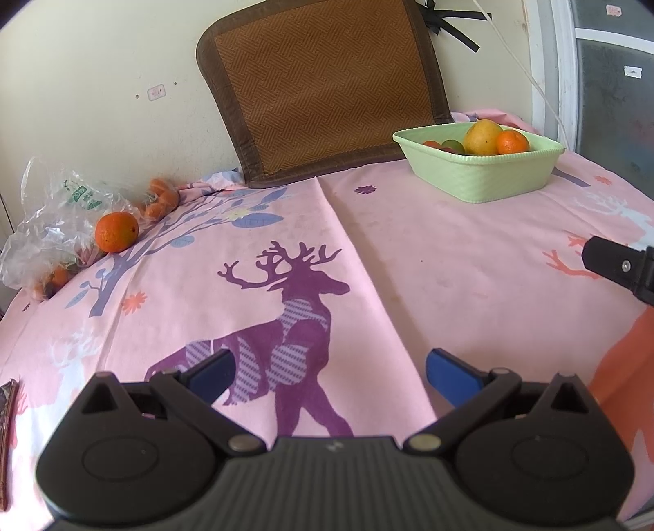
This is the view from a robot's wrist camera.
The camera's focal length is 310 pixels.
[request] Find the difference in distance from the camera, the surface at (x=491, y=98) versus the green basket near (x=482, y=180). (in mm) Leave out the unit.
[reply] 239
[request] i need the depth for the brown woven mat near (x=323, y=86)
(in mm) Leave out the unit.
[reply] 436
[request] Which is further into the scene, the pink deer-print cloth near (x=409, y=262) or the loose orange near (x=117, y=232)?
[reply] loose orange
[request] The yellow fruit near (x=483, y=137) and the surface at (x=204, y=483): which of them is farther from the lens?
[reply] yellow fruit near (x=483, y=137)
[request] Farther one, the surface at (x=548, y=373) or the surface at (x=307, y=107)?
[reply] surface at (x=307, y=107)
